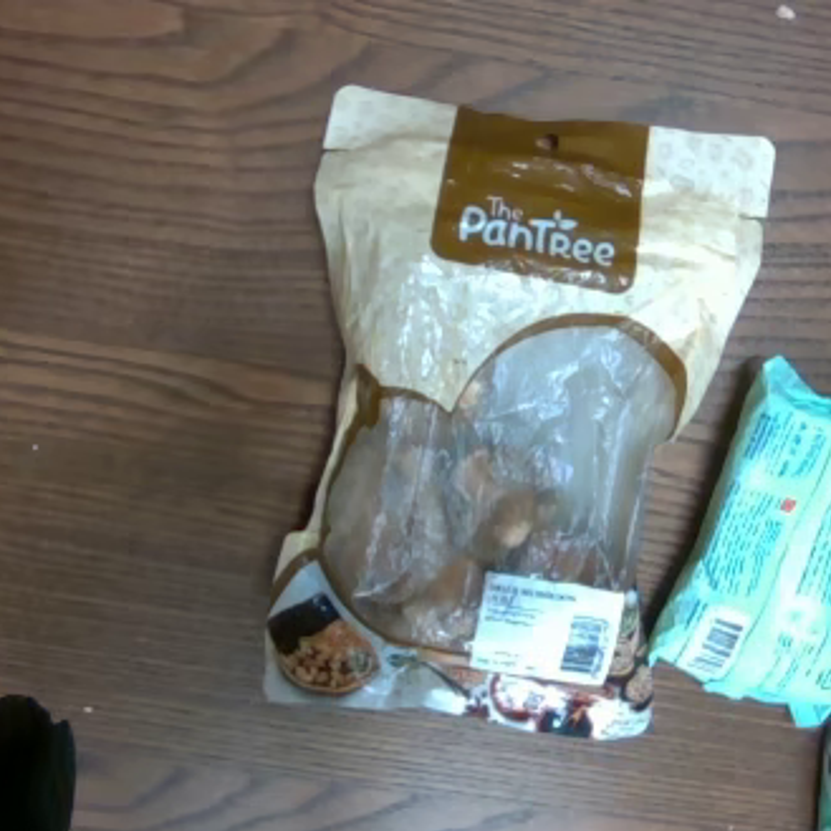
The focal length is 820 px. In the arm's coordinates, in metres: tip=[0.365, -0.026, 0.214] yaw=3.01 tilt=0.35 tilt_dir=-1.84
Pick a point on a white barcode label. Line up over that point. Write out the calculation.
White barcode label: at (549, 622)
Where the gripper would land: (425, 498)
Error right in the image: about 0.043 m
Error up in the image: about -0.044 m
Image right, in the arm's axes = (cos(yaw), sin(yaw)) = (cos(3.01), sin(3.01)) = (-0.991, 0.131)
Image up, in the arm's axes = (-sin(yaw), cos(yaw)) = (-0.131, -0.991)
Move = error right * image right + error up * image up = 0.043 * (-0.991, 0.131) + (-0.044) * (-0.131, -0.991) = (-0.037, 0.049) m
New position = tip + move = (0.365, -0.026) + (-0.037, 0.049) = (0.328, 0.023) m
Distance to move = sqrt((-0.037)^2 + 0.049^2) = 0.061 m
Lined up before moving (within 0.02 m)? 0.061 >= 0.02, so no
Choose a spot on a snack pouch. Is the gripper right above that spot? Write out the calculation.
Snack pouch: at (544, 243)
Where the gripper would land: (425, 498)
Error right in the image: about 0.039 m
Error up in the image: about 0.086 m
Image right, in the arm's axes = (cos(yaw), sin(yaw)) = (cos(3.01), sin(3.01)) = (-0.991, 0.131)
Image up, in the arm's axes = (-sin(yaw), cos(yaw)) = (-0.131, -0.991)
Move = error right * image right + error up * image up = 0.039 * (-0.991, 0.131) + 0.086 * (-0.131, -0.991) = (-0.050, -0.080) m
New position = tip + move = (0.365, -0.026) + (-0.050, -0.080) = (0.315, -0.106) m
Distance to move = sqrt((-0.050)^2 + (-0.080)^2) = 0.094 m
Lined up (within 0.02 m)? 0.094 >= 0.02, so no
